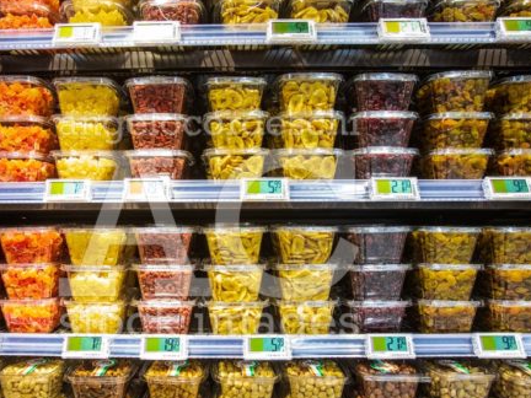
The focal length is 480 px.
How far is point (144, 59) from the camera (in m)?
0.90
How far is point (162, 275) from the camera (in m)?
0.84
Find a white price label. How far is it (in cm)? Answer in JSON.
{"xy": [509, 188], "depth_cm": 76.0}
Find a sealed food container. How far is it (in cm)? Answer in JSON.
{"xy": [527, 162], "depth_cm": 79.9}
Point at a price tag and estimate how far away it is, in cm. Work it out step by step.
Position in the image: (498, 345)
Edges: (473, 344), (523, 347)
Size in pixels = sqrt((523 - 473)**2 + (347 - 344)**2) = 50 px
Physical size ~ 7.9 cm
Distance = focal length * physical size / size in pixels = 480 * 7.9 / 50 = 75.8 cm
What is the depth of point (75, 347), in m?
0.79
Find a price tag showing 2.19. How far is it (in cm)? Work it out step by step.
Position in the image: (390, 347)
Edges: (365, 347), (413, 347)
Size in pixels = 413 - 365 = 48 px
Physical size ~ 7.7 cm
Distance = focal length * physical size / size in pixels = 480 * 7.7 / 48 = 77.0 cm
